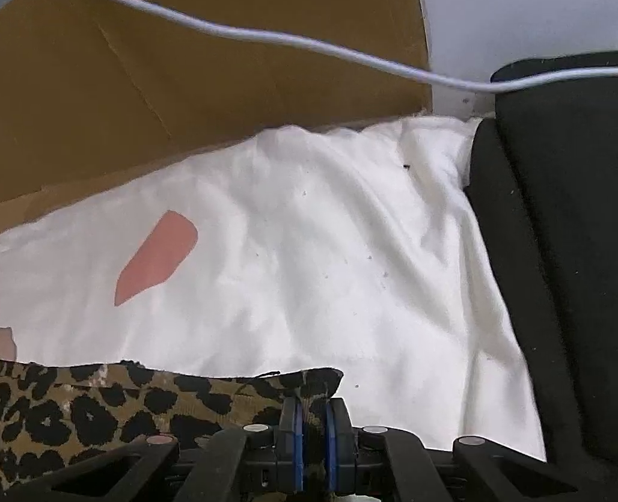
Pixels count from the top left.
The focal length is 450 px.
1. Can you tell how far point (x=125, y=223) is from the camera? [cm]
33.5 centimetres
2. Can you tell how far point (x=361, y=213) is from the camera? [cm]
25.8 centimetres
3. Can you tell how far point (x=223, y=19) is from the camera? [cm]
27.5 centimetres
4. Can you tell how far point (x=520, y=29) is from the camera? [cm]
27.4 centimetres
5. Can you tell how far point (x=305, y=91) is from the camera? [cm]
33.9 centimetres
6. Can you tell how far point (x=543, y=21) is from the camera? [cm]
26.4 centimetres
